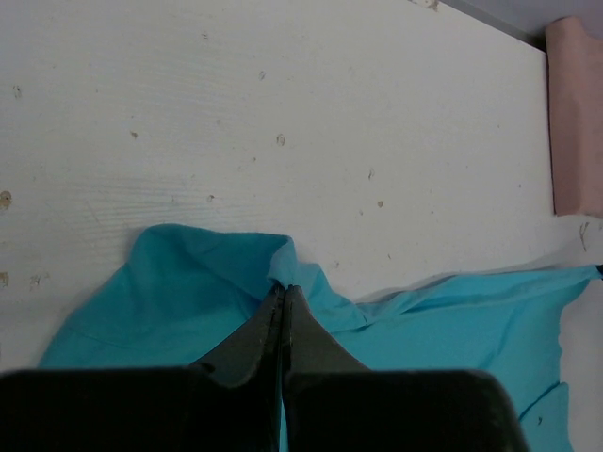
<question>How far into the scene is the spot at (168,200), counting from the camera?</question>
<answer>22.0 centimeters</answer>
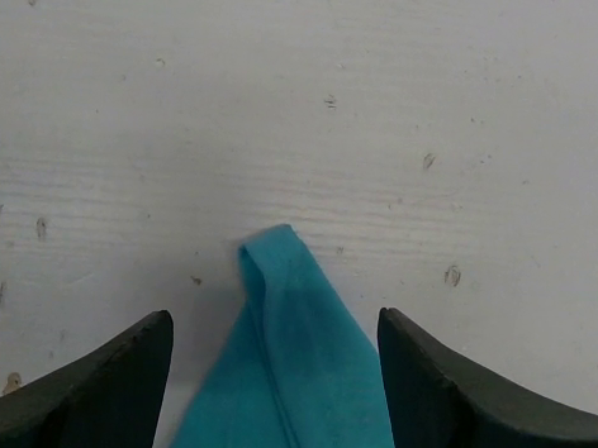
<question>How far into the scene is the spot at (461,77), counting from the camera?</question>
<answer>19.2 centimeters</answer>
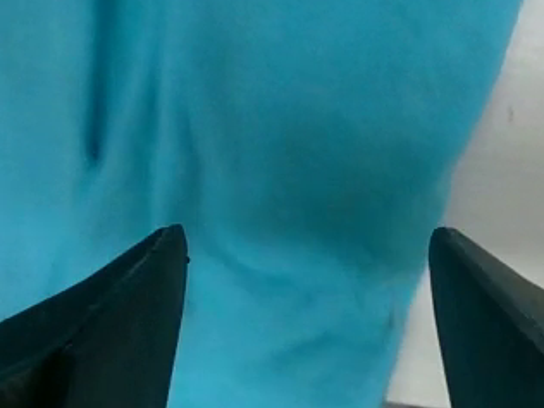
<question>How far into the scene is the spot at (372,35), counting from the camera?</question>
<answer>17.1 centimeters</answer>
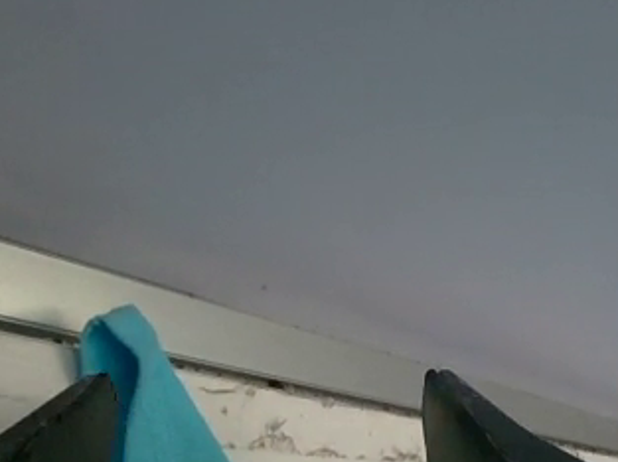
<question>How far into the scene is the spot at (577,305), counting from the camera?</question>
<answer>24.9 centimeters</answer>
